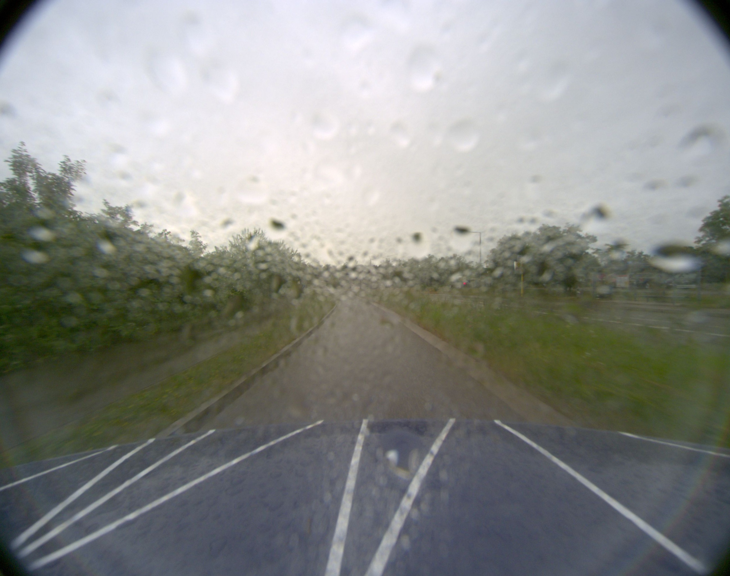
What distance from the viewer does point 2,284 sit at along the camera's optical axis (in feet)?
18.2

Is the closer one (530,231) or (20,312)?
(20,312)

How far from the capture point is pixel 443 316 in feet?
32.0

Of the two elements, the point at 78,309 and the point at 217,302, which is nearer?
the point at 78,309

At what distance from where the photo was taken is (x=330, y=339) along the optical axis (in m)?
8.89

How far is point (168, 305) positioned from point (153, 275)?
132 centimetres

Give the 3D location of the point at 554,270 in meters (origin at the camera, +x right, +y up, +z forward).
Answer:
(16.43, 1.82, 22.46)

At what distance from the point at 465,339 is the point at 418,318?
4680mm

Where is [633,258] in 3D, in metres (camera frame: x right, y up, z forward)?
(33.08, 4.03, 31.75)

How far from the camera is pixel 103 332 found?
21.8ft

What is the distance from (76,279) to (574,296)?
29.4 metres

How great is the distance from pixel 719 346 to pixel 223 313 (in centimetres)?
1594

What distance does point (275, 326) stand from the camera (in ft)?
27.7

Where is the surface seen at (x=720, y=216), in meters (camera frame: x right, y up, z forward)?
(27.45, 5.75, 19.90)

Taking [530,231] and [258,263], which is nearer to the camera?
[258,263]

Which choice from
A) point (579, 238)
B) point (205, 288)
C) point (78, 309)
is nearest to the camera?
point (78, 309)

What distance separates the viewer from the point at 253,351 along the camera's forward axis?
6208 mm

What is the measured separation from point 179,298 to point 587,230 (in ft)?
94.6

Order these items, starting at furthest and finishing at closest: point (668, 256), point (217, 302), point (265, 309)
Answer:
point (668, 256) > point (265, 309) > point (217, 302)

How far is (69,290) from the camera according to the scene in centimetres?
622

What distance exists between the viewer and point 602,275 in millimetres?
18304

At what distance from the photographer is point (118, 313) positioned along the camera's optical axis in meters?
7.43

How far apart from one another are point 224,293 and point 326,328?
7.56m
